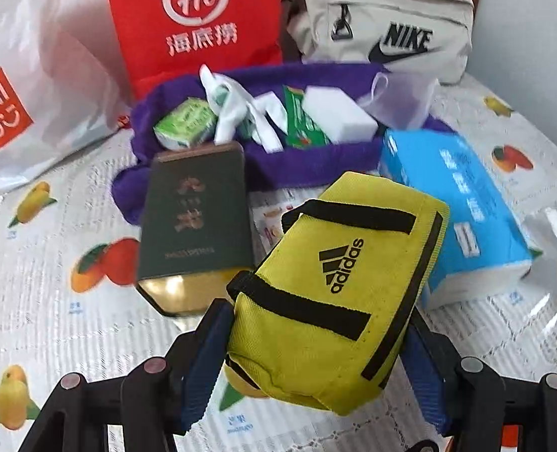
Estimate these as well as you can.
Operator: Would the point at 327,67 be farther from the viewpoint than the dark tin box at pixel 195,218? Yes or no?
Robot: Yes
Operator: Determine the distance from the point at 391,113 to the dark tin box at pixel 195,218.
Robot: Just about 28.9 centimetres.
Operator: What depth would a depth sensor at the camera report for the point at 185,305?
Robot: 20.6 centimetres from the camera.
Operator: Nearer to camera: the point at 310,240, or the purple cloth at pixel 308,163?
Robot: Should be the point at 310,240.
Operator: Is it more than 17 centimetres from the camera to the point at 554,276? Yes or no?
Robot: Yes
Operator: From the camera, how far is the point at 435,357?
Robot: Its depth is about 7.4 centimetres.
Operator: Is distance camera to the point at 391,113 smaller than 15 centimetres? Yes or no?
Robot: No
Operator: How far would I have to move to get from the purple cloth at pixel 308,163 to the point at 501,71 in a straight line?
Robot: Approximately 62.3 centimetres.
